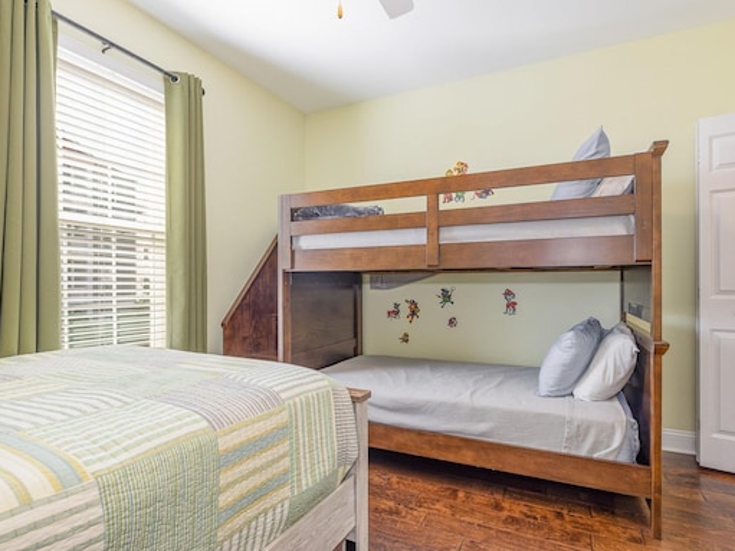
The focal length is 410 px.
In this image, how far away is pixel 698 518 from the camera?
162 centimetres

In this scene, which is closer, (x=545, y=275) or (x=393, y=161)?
(x=545, y=275)

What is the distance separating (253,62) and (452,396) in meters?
2.45

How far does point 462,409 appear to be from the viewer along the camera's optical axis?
1.94m

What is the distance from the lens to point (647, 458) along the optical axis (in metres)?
1.63

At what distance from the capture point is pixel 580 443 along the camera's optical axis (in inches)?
66.4

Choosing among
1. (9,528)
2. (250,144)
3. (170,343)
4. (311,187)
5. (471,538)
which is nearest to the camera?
(9,528)

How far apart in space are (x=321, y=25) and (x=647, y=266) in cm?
211

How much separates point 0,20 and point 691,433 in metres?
3.88

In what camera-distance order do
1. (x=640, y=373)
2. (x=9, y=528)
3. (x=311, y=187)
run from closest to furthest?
(x=9, y=528) → (x=640, y=373) → (x=311, y=187)

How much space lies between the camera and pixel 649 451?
5.22ft

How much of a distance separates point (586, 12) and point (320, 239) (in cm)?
189

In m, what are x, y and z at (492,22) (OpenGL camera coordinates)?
(0.71, 1.41, -2.30)

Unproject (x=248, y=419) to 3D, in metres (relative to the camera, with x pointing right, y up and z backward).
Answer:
(-0.27, -0.33, -0.95)

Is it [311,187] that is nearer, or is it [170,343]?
[170,343]

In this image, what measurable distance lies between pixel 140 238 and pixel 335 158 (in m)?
1.69

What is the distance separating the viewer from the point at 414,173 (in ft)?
10.2

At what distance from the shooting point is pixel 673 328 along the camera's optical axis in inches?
92.0

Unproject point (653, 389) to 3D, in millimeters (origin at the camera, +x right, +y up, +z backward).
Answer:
(1117, -443, -1533)

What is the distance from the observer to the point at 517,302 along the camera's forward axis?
274 centimetres

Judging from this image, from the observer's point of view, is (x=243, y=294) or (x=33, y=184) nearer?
(x=33, y=184)

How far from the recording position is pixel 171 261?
233 cm

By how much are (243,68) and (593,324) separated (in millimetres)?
2731
